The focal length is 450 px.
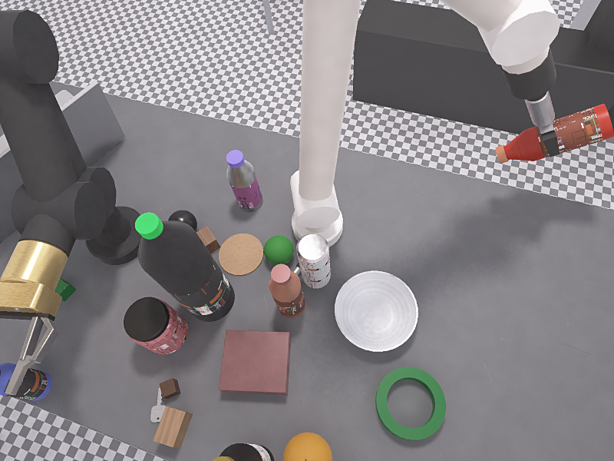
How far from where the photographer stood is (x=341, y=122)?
0.591 m

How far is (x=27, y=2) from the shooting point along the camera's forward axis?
2317 millimetres

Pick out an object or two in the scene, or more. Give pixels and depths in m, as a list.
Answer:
- key (157, 409): 0.757 m
- bottle (567, 134): 0.702 m
- box (255, 362): 0.749 m

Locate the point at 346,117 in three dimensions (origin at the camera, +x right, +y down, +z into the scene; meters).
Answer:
(0.162, -0.461, 1.840)

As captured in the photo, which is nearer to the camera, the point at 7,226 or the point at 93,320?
the point at 93,320

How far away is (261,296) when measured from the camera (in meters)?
0.835

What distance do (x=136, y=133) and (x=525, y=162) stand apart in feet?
4.524

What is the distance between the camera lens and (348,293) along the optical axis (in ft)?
2.645

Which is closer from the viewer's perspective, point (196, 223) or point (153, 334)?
point (153, 334)

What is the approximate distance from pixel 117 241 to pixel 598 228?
35.86 inches

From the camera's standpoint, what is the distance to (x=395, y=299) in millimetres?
805

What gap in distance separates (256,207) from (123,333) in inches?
13.52

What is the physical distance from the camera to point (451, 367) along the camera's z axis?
0.756 m

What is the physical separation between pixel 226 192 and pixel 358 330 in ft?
1.300

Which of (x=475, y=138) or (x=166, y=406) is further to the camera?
(x=475, y=138)

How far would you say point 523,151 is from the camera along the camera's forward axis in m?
0.740

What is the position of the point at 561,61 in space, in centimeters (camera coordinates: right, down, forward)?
(81.0, -53.9, 142.8)

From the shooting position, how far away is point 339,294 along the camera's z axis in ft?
2.582
